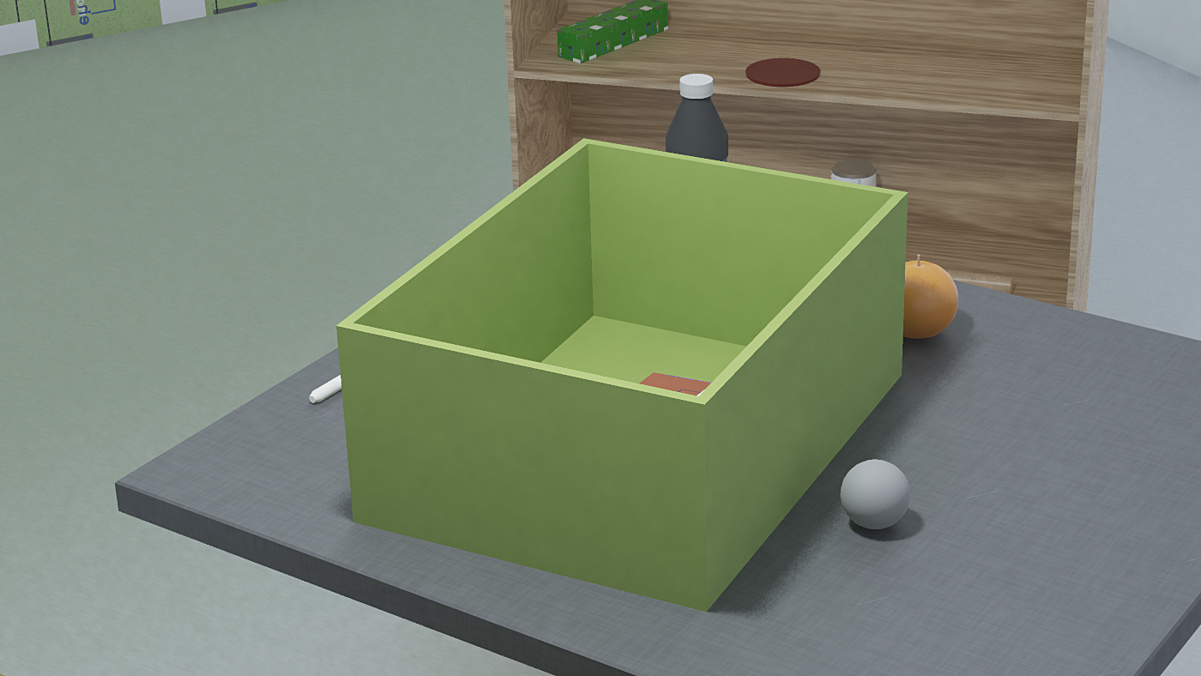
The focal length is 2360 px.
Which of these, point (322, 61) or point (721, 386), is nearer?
point (721, 386)

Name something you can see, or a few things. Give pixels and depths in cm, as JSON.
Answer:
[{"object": "plug", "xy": [326, 390], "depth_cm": 199.8}]

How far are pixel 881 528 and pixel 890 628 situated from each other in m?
0.123

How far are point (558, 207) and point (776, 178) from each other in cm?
19.0

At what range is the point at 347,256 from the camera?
167.96 inches

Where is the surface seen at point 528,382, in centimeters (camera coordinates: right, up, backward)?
(-5.2, -3.2, -168.4)

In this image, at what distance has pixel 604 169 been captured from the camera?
6.739 ft

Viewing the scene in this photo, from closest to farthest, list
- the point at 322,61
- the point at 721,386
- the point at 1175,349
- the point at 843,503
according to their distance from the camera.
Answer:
the point at 721,386
the point at 843,503
the point at 1175,349
the point at 322,61

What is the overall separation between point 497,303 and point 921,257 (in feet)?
5.232

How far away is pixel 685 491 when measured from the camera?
65.36 inches

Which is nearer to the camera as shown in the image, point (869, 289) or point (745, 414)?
point (745, 414)

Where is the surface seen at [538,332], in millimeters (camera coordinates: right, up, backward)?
(-54, 5, -2031)

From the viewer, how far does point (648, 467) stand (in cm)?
166.7

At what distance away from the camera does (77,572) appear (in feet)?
10.949

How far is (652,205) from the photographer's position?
2.047 meters

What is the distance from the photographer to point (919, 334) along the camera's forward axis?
6.727ft

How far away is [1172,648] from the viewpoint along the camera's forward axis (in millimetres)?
1669

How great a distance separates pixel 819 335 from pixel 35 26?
3833 millimetres
